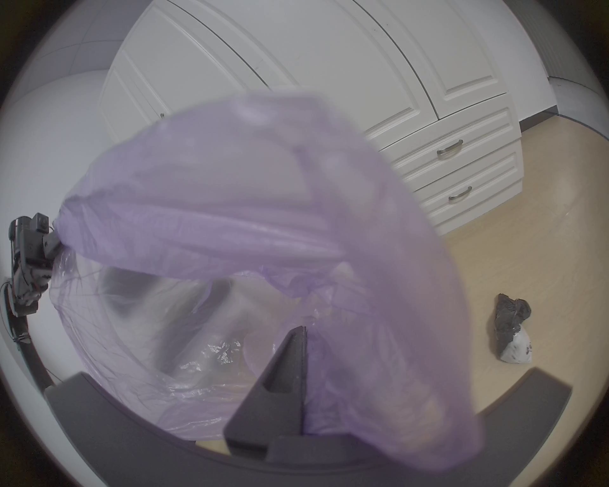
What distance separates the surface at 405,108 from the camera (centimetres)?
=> 35.5
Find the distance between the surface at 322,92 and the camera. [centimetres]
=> 37.7
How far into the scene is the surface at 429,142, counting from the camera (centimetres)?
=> 39.0
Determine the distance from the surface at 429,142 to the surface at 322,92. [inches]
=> 14.3
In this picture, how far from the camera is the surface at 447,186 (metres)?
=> 0.458
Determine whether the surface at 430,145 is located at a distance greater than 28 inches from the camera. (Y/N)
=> N
